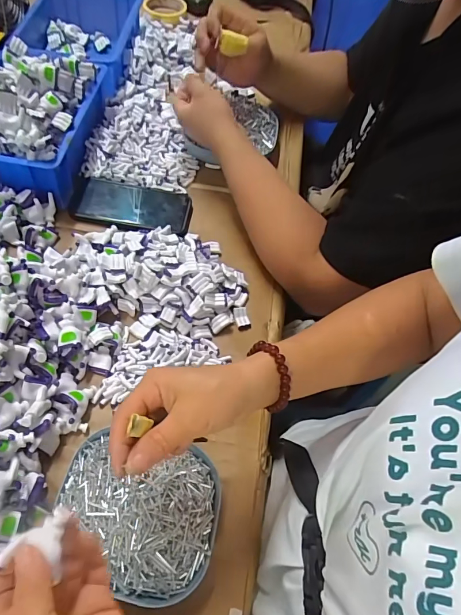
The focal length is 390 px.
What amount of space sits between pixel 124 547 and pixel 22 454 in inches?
5.02

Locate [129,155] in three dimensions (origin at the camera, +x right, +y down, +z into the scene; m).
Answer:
(-0.165, -0.233, 0.626)

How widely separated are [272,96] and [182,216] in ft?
0.98

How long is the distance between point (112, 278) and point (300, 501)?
0.31m

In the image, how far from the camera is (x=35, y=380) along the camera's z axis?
0.36m

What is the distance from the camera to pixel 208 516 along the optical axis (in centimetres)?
33.3

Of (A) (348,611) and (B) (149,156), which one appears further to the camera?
(B) (149,156)

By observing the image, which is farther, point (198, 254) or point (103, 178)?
point (103, 178)

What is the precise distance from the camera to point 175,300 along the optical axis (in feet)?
1.52

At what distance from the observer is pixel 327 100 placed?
777mm

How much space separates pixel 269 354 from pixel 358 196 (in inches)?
9.38

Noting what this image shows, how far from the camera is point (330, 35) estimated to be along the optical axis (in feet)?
3.92

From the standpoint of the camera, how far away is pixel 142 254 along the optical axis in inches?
18.97

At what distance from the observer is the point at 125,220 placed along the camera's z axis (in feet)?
1.79

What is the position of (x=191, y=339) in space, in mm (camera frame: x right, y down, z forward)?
(-50, 41, 461)

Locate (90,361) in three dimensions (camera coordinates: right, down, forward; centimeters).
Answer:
(-16.1, 6.3, 41.6)

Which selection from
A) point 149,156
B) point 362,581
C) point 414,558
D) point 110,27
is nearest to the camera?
point 414,558

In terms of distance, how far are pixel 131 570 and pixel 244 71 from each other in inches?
26.94

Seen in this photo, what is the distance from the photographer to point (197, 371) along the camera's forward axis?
27.9 cm

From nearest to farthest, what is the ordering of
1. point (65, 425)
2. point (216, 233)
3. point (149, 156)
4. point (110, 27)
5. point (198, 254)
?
point (65, 425), point (198, 254), point (216, 233), point (149, 156), point (110, 27)

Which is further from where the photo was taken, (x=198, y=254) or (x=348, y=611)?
(x=198, y=254)

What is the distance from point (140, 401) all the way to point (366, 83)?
2.017 ft

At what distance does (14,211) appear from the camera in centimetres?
51.2
